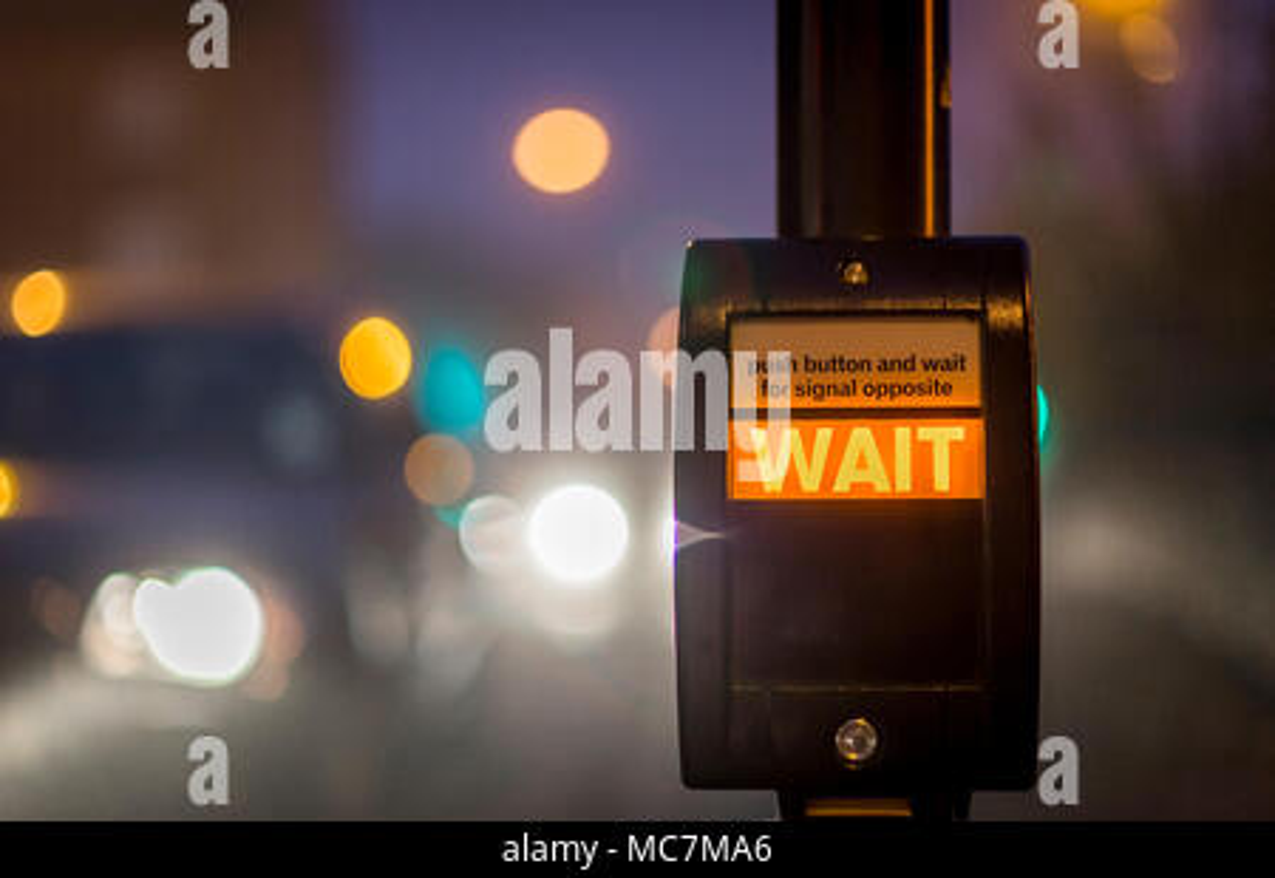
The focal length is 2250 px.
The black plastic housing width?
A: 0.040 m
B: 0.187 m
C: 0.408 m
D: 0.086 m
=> B
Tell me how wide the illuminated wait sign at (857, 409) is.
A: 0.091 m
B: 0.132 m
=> B
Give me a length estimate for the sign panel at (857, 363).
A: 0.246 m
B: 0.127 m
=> B
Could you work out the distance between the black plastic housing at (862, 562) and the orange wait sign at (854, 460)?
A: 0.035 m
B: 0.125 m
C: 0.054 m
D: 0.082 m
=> C
